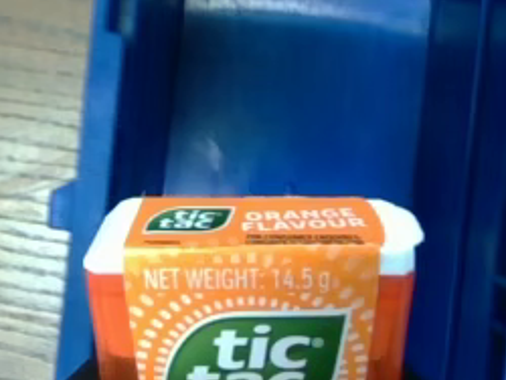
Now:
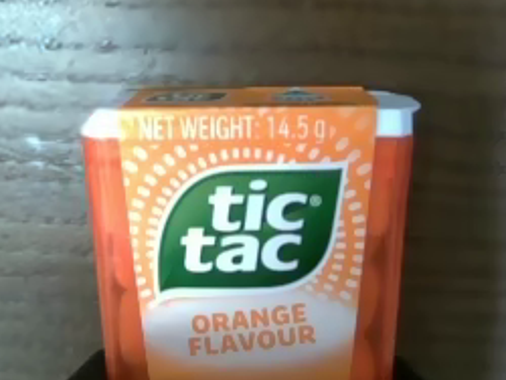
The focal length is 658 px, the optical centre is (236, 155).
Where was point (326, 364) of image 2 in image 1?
moved
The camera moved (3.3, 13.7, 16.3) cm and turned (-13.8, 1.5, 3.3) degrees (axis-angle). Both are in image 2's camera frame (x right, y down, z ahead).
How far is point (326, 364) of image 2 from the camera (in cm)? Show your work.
In image 1: it moved, so can't triangulate
Estimated depth ≈ 7.5 cm
